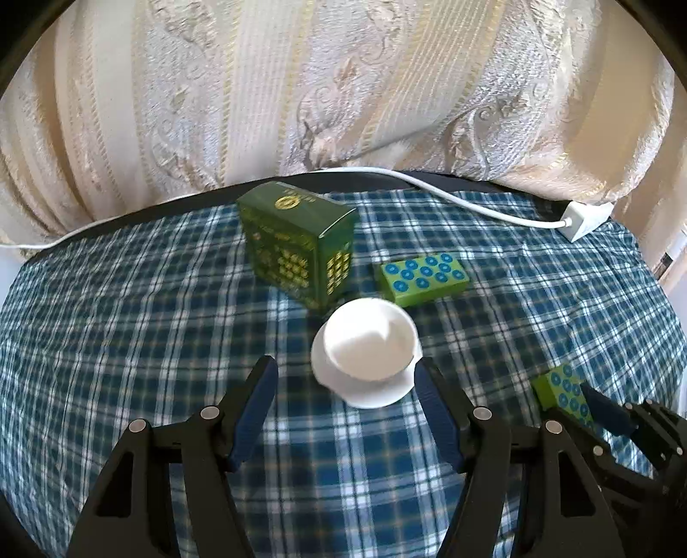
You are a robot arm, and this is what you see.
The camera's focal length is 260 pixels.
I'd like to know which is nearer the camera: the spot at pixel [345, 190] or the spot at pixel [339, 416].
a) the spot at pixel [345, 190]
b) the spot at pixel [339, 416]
b) the spot at pixel [339, 416]
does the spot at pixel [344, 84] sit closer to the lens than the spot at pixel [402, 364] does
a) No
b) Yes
a) No
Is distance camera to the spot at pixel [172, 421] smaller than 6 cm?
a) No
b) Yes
a) No
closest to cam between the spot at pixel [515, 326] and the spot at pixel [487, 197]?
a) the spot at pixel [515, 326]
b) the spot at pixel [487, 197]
a) the spot at pixel [515, 326]
